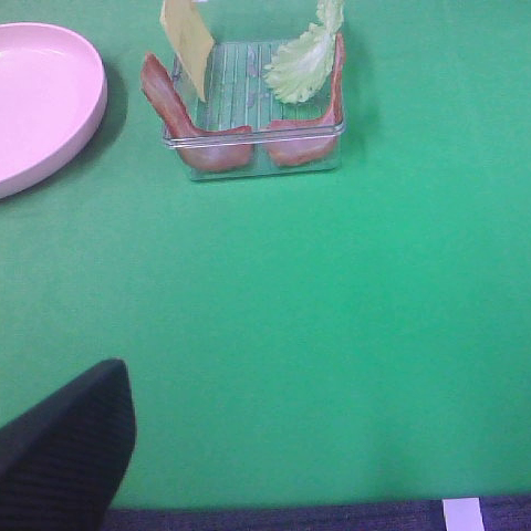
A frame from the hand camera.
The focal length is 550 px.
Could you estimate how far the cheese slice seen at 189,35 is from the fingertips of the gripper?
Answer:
17 inches
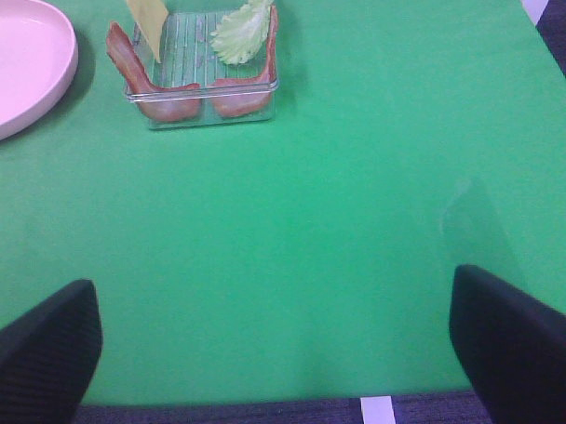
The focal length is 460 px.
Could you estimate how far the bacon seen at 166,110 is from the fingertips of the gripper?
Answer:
13 inches
